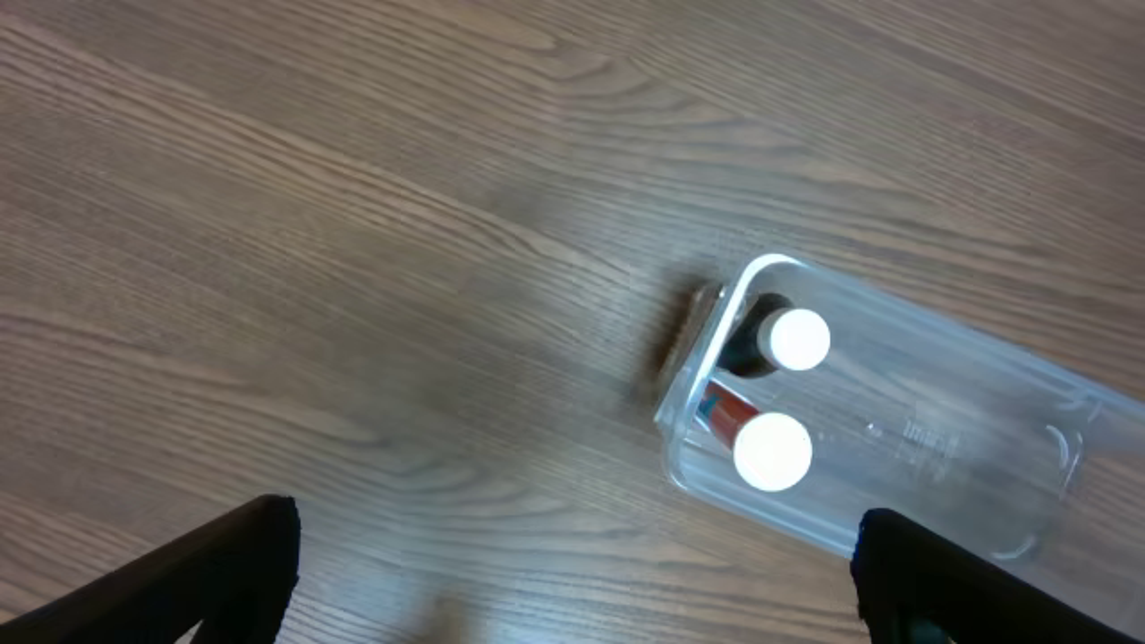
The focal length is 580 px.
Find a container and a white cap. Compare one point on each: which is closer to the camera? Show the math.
Container: at (968, 437), depth ≈ 40.8 cm
White cap: at (773, 439), depth ≈ 25.3 cm
Depths: 25.3 < 40.8
Closer: white cap
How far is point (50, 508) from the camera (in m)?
0.371
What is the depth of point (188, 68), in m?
0.366
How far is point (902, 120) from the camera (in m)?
0.396
